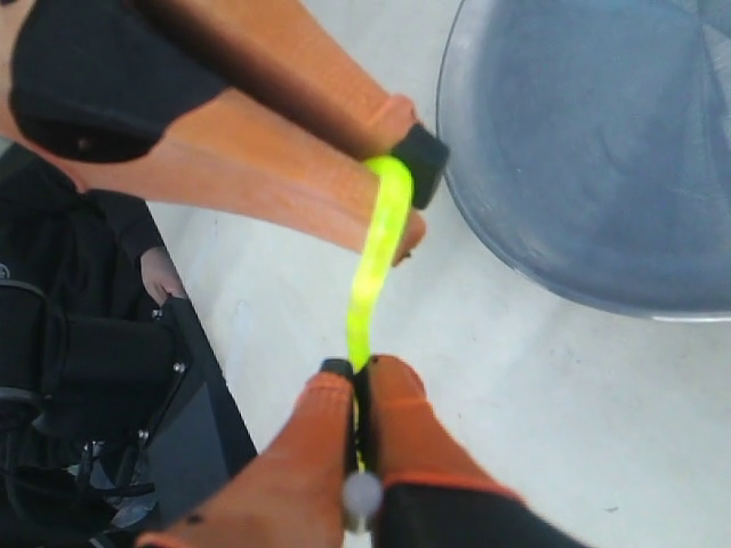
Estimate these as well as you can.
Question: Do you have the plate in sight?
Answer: Yep.

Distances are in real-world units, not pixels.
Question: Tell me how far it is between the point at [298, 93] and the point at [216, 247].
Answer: 435 mm.

